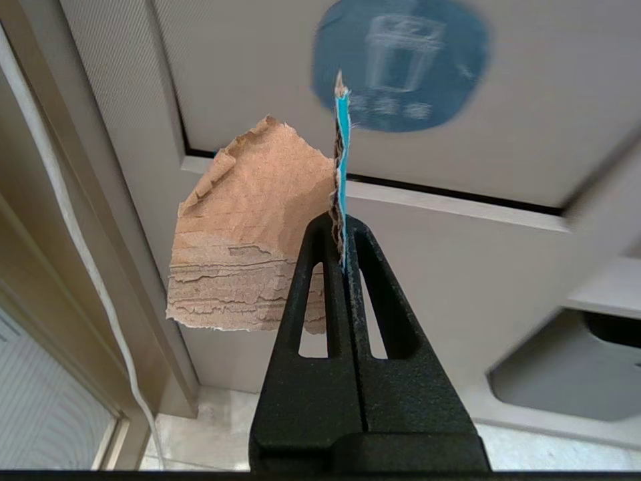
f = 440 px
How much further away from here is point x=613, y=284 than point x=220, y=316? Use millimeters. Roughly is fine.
331
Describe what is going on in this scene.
A black two-fingered gripper points toward a pale panelled surface, with a torn piece of brown cardboard at its fingertips. A round blue sticker is on the panel, a white cable runs down the left side, and a light tiled floor shows at the bottom.
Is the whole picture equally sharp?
No, the right side and the background near the top look blurry, while the gripper is clearer.
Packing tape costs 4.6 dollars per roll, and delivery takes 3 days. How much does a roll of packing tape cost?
A roll of packing tape costs 4.6 dollars.
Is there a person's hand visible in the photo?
No, no hand is visible in the photo.
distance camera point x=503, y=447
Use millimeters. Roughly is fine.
793
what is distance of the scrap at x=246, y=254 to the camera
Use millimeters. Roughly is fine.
147
